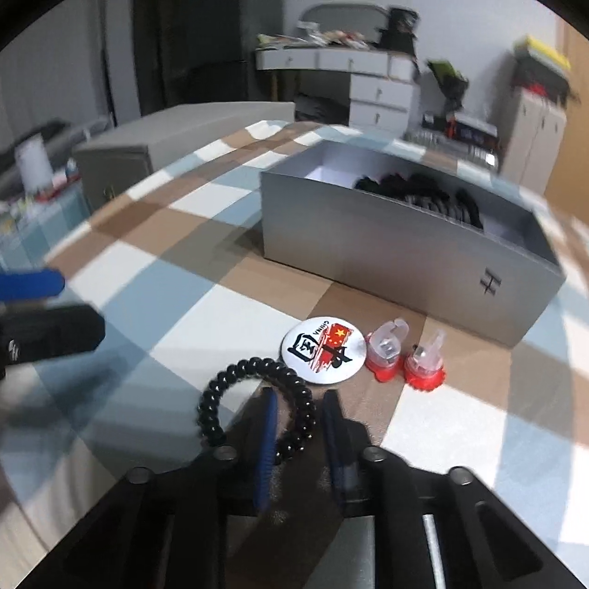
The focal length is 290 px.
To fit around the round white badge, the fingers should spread 4.2 cm.
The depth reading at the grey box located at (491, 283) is 12.7 cm.
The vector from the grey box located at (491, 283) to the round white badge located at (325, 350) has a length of 9.6 cm.
